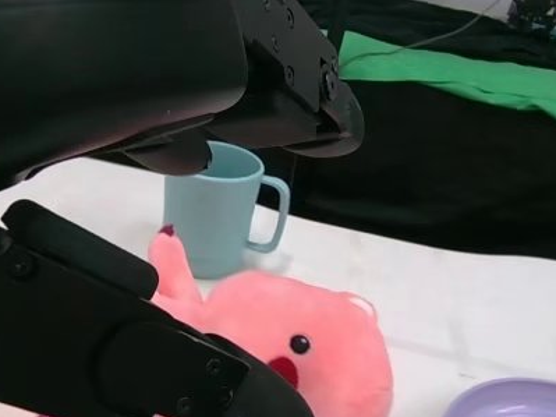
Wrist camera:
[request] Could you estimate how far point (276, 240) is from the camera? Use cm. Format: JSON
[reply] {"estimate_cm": 48}
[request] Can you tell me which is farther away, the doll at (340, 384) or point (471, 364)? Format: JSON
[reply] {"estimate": "point (471, 364)"}
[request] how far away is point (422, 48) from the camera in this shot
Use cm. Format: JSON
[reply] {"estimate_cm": 96}
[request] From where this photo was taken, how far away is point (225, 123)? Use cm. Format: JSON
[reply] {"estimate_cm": 13}
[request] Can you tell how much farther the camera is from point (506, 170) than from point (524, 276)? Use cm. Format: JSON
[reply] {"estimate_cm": 27}
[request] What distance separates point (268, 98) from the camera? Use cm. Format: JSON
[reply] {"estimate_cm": 13}
